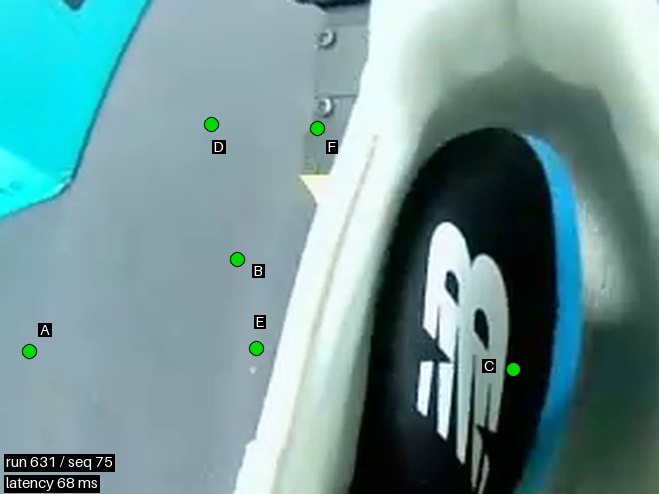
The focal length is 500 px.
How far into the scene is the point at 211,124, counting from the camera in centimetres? 23.2 cm
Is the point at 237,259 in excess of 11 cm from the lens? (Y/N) Y
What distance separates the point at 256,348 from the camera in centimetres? 18.0 cm
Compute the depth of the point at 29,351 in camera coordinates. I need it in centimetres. 23.4 cm
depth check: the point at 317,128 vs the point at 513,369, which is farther the point at 317,128
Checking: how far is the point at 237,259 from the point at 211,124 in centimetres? 7.6 cm
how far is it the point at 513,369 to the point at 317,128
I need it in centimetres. 8.4 cm
